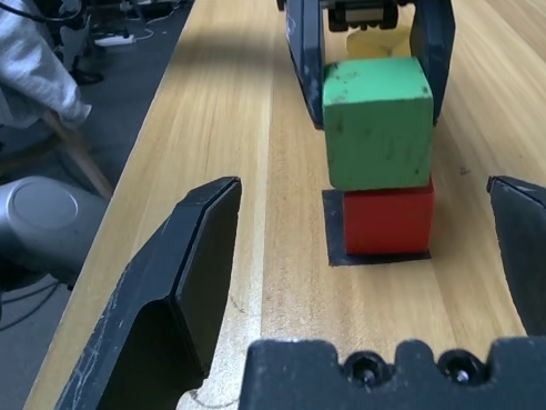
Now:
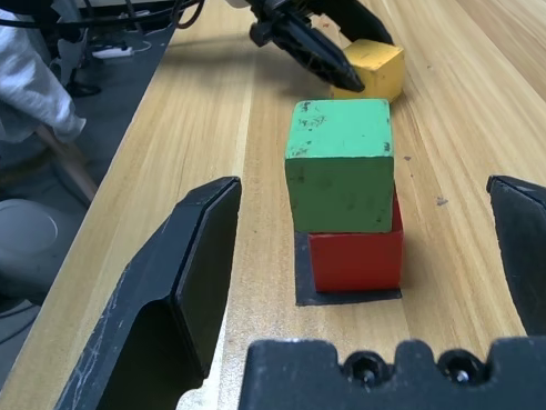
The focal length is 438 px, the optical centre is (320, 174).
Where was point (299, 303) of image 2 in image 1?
[332, 263]
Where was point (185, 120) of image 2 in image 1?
[208, 96]
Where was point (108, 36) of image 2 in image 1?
[109, 23]
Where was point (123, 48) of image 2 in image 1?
[125, 36]
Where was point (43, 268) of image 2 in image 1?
[66, 243]
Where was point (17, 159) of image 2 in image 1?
[21, 146]
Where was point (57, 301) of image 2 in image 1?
[97, 263]
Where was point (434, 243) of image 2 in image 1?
[459, 210]
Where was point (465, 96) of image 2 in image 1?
[482, 73]
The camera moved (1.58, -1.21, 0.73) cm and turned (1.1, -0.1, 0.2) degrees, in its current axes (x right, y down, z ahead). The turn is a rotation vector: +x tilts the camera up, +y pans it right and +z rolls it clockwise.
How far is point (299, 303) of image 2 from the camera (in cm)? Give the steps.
Match in image 1: (332, 263)
Lens distortion: small
With the camera's turn undone = (332, 263) rotated by (-1.1, 0.1, -0.2) degrees = (333, 272)
Disparity in x = 333 - 299 = 34 px
Pixels from centre = 333 - 320 = 13 px
Depth = (focal length · move right - pixels from centre · move ahead) / disparity = (438 · 1.58 - 13 · 0.73) / 34 = (692.04 - 9.49) / 34 = 682.55 / 34 = 20.1 cm
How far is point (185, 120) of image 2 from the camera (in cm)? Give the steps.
Match in image 1: (208, 96)
Lens distortion: small
With the camera's turn undone = (208, 96) rotated by (-1.1, 0.1, -0.2) degrees = (209, 105)
Disparity in x = 209 - 185 = 24 px
Pixels from centre = 209 - 320 = -111 px
Depth = (focal length · move right - pixels from centre · move ahead) / disparity = (438 · 1.58 - (-111) · 0.73) / 24 = (692.04 - (-81.03)) / 24 = 773.07 / 24 = 32.2 cm
